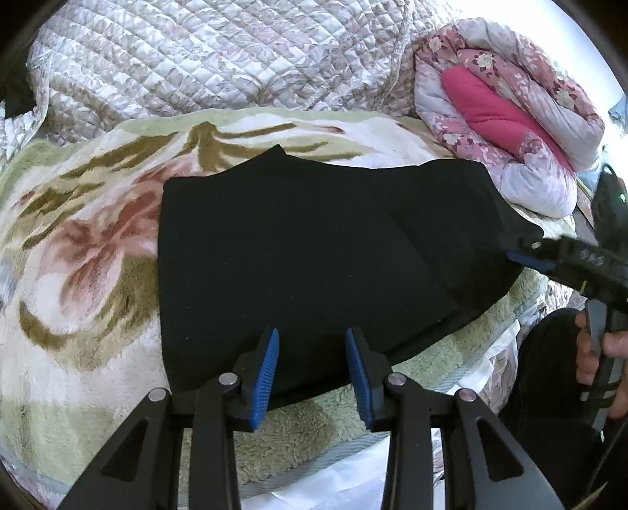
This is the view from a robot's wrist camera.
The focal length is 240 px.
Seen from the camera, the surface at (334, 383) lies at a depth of 12.2 cm.
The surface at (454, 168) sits 26.2 cm from the camera.
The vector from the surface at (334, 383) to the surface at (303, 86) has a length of 49.7 cm.
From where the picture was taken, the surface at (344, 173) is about 23.4 cm away.
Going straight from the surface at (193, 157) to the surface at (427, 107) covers 53.9 cm.
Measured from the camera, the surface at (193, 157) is 24.7 cm away.
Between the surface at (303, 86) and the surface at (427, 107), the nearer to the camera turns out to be the surface at (303, 86).
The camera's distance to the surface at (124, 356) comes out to 10.7 cm.
